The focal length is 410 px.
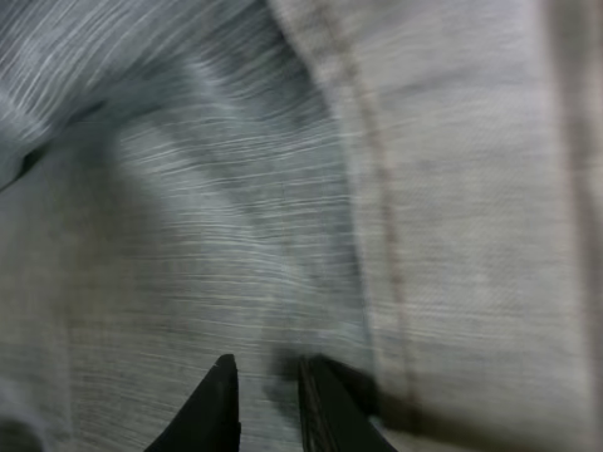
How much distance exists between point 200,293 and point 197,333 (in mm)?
12

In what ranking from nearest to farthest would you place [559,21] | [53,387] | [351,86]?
1. [559,21]
2. [351,86]
3. [53,387]

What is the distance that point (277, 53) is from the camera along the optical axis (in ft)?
0.32

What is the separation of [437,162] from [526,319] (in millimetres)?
35

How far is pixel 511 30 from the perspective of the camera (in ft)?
0.24

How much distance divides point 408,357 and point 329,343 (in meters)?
0.02

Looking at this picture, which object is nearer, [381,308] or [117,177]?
[381,308]

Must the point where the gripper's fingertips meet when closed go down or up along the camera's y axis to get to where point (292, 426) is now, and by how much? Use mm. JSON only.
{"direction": "down", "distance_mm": 18}

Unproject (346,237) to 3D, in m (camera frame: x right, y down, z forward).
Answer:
(0.010, 0.003, 0.098)

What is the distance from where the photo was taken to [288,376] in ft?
0.35

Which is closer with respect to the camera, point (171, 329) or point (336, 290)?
point (336, 290)

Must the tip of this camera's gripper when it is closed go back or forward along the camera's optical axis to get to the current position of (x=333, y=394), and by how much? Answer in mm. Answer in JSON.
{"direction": "back", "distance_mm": 23}

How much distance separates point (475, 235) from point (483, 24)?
0.04 metres

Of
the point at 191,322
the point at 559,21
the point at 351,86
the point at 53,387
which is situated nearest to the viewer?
the point at 559,21

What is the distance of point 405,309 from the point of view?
0.09 m

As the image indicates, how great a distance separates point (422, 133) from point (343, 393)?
0.05 m

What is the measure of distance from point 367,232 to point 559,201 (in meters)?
0.04

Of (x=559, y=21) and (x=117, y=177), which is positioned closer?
(x=559, y=21)

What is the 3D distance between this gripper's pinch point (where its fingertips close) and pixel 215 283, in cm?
3.3

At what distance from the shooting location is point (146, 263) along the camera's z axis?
5.01 inches

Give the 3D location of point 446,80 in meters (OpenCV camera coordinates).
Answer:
(0.028, -0.028, 0.081)

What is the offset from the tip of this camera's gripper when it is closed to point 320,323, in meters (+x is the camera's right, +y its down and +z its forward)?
(0.011, -0.010, 0.007)

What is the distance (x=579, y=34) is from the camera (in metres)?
0.07

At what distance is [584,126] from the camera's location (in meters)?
0.07

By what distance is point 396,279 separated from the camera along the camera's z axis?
0.09m

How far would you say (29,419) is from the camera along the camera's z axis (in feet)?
0.51

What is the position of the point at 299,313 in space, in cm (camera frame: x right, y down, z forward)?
(-0.1, 2.2, 10.5)
